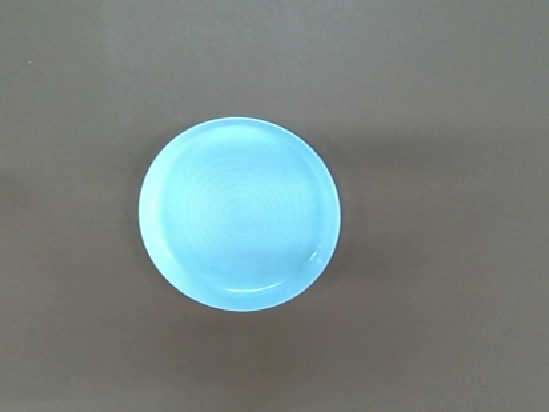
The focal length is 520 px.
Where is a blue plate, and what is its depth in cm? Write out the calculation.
Position in the image: (239, 199)
Edge pixels: (169, 144), (309, 284)
Apparent size = √((309 − 169)² + (284 − 144)²) = 198 px
Actual size ≈ 18.3 cm
Distance from the camera = focal length × actual size / apparent size = 520 × 18.3 / 198 = 48.1 cm
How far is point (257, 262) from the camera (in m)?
0.50
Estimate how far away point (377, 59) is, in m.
0.43
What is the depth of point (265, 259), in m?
0.50
